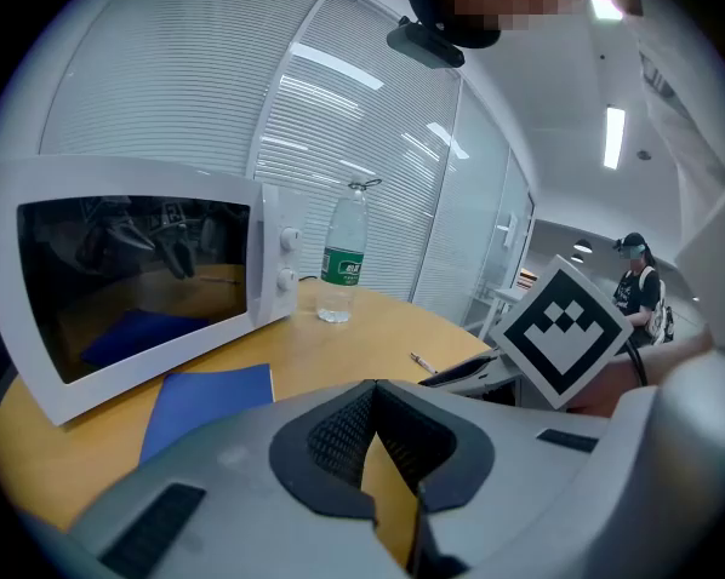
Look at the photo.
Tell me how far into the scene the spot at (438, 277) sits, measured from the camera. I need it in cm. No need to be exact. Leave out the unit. 143
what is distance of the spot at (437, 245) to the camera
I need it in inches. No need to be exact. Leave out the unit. 50
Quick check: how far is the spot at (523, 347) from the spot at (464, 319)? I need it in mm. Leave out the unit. 2336
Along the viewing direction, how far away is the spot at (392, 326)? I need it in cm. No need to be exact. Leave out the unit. 45
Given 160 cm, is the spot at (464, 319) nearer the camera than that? no
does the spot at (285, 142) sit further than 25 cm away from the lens yes
